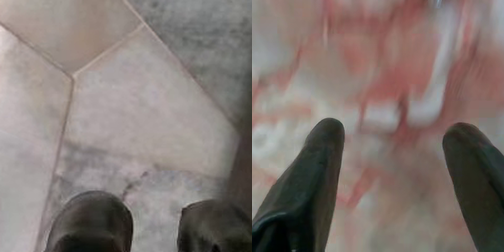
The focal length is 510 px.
How far does the camera sit from the tiled floor located at (x=96, y=42)?
(a) 93.3in
(b) 25.7in
(c) 60.7in
(d) 39.5in
=> (b)
Along the viewing direction, how far away is point (x=196, y=169)?
(a) 26.6in
(b) 46.7in
(c) 15.1in
(d) 82.1in
=> (a)
point (x=230, y=78) further than 60in from cam
(a) No
(b) Yes
=> (a)
In this picture, how far from the camera is point (x=230, y=127)?
(a) 27.0in
(b) 42.2in
(c) 17.3in
(d) 65.9in
=> (a)
How much distance separates the camera from point (x=220, y=133)?
(a) 57.9in
(b) 26.9in
=> (b)
Depth to point (x=128, y=130), please.
(a) 180.3in
(b) 49.4in
(c) 94.4in
(d) 25.9in
=> (d)
How far away from the viewer does point (x=12, y=16) sit?
(a) 52.0in
(b) 108.2in
(c) 25.0in
=> (c)
Point (x=93, y=186) — depth?
(a) 42.2in
(b) 25.4in
(c) 15.3in
=> (b)
